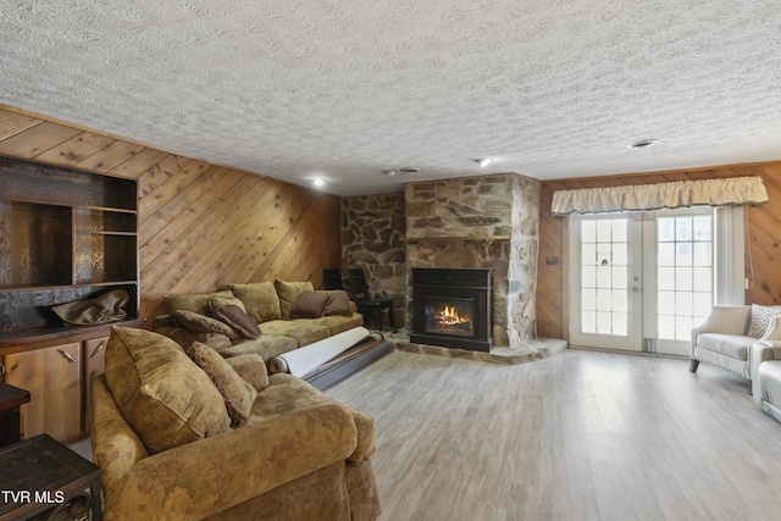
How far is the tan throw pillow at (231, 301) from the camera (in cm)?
368.4
